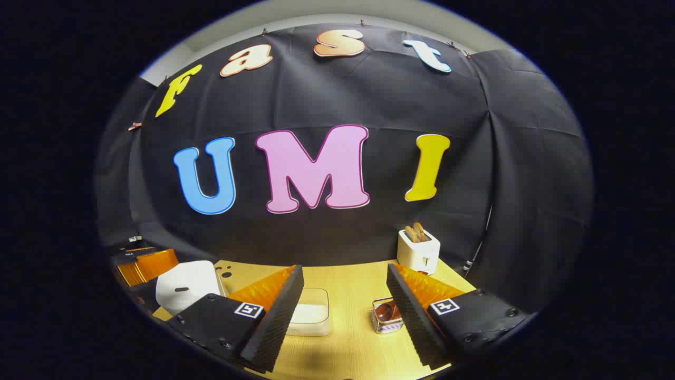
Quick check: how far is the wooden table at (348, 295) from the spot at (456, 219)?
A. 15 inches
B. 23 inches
B
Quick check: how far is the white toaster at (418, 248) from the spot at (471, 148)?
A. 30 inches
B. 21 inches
B
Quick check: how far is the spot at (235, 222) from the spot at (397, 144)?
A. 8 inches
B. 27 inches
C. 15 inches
B
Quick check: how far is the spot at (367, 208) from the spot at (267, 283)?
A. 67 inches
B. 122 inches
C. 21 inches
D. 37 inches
C
